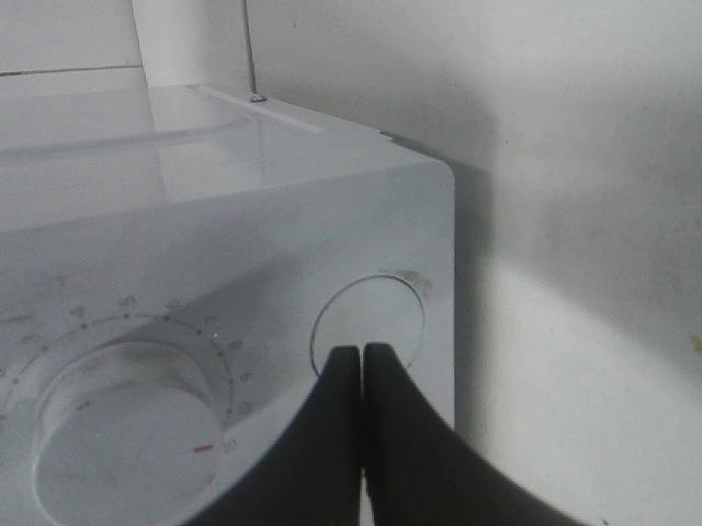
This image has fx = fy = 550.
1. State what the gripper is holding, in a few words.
Nothing; its jaws are closed and empty.
2. What depth would a depth sensor at the camera report for the flat round button located at [369, 318]? Use inches. Number only.
5.8
3. Depth to the spot at pixel [24, 304], please. Use inches. Number only.
4.3
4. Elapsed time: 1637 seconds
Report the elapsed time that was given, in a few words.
1637 seconds
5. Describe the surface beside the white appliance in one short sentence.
It is a plain, pale surface with shadows across it.
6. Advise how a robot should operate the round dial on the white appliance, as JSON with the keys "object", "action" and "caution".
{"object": "round dial", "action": "grip it by opposite sides and rotate it slowly", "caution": "avoid pulling or pushing hard while turning"}
